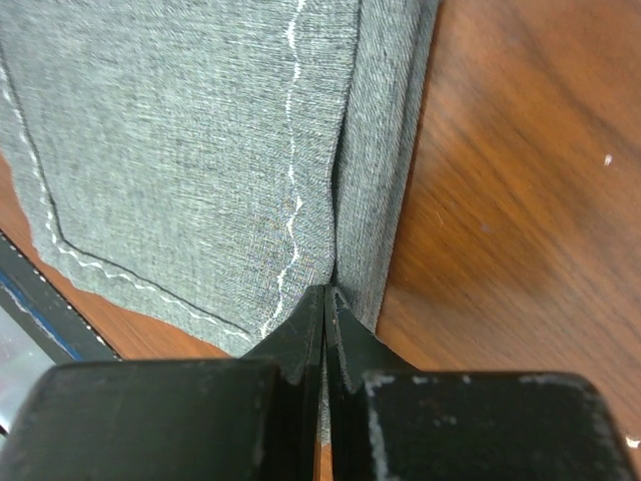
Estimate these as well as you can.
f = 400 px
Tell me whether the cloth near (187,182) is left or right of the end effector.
Left.
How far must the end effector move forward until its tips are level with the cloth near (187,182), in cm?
4.9 cm.
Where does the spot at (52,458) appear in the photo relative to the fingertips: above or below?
Below.
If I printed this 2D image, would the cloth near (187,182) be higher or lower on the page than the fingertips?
Higher.
